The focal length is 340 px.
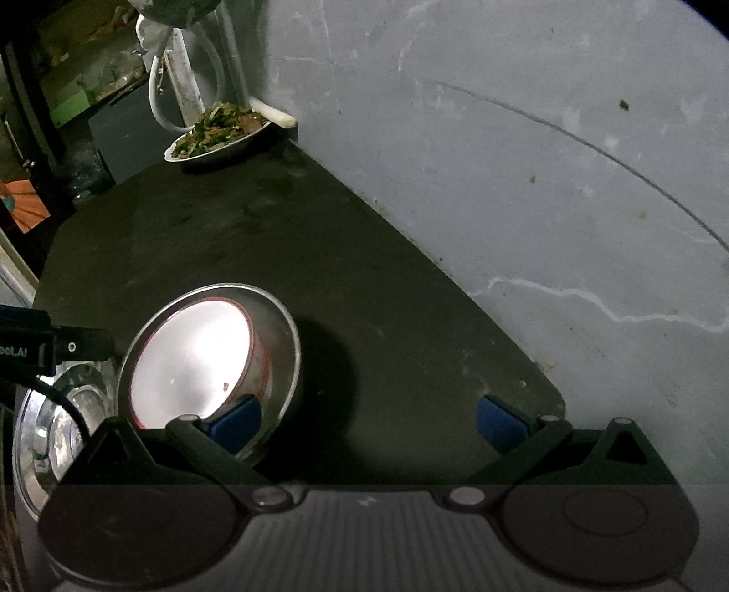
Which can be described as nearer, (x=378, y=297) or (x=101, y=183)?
(x=378, y=297)

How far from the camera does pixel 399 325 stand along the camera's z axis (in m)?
0.242

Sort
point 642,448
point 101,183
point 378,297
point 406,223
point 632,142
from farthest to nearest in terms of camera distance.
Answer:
point 101,183, point 406,223, point 378,297, point 632,142, point 642,448

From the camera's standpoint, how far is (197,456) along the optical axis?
6.8cm

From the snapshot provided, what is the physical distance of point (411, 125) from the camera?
0.216m

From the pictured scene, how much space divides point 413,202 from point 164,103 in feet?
3.625

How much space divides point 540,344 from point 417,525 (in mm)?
193

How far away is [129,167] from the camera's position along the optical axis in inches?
36.85

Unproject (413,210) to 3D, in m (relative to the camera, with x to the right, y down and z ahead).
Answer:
(0.037, -0.090, 0.276)

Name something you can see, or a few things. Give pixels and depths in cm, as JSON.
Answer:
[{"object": "metal bowl", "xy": [283, 345], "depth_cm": 18.1}, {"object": "red-rimmed bowl", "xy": [191, 359], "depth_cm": 18.6}]

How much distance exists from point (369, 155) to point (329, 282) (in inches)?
5.13

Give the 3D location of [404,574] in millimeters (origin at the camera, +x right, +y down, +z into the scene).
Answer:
(5, 36, 36)

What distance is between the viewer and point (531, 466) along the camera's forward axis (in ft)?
0.212

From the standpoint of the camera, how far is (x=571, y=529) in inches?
1.57

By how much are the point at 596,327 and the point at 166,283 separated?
364 millimetres

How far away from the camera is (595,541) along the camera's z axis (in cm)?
3.5

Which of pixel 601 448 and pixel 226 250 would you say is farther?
pixel 226 250

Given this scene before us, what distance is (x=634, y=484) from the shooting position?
1.82 inches
